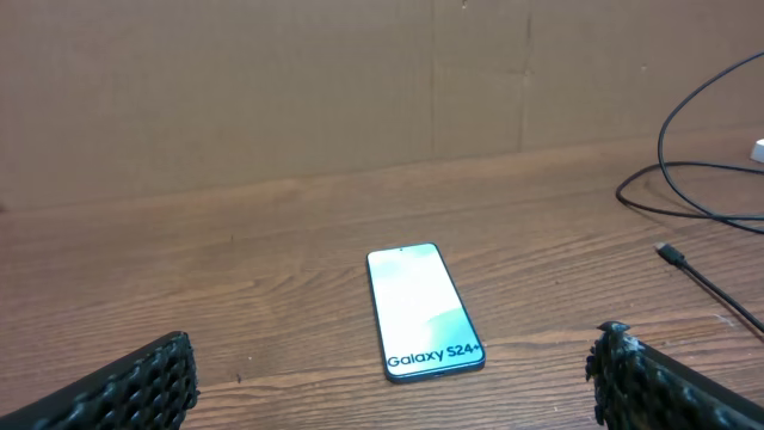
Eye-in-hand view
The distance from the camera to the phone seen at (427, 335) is 30.6 cm.
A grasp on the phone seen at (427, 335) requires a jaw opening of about 7.3 cm.
